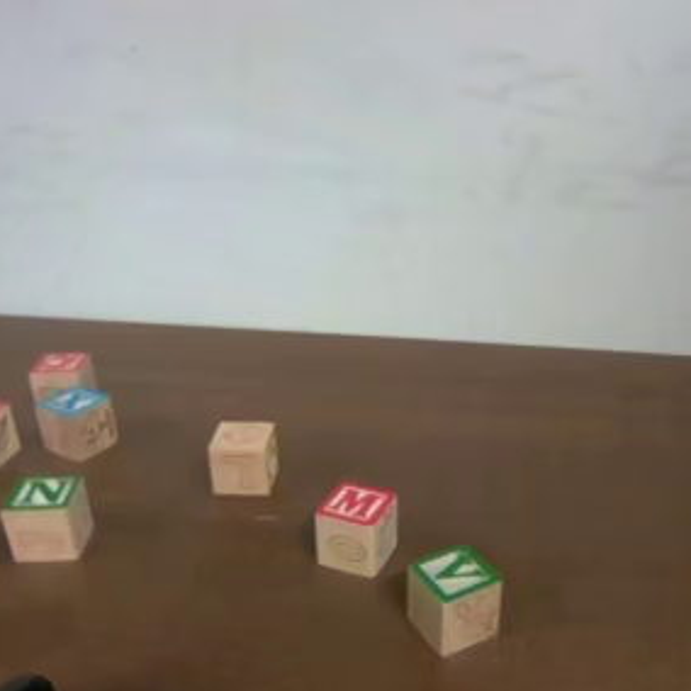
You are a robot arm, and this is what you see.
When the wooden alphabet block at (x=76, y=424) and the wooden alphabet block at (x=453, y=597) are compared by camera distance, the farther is the wooden alphabet block at (x=76, y=424).
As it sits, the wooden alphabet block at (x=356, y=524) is 1.2 inches tall.
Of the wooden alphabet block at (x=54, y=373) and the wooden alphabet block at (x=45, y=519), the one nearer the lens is the wooden alphabet block at (x=45, y=519).
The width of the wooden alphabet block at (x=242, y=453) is 1.4 inches.
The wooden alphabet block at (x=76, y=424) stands 1.2 inches high.
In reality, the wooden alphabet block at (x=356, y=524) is 1.5 inches wide.
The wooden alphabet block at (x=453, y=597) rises 1.2 inches from the work surface.
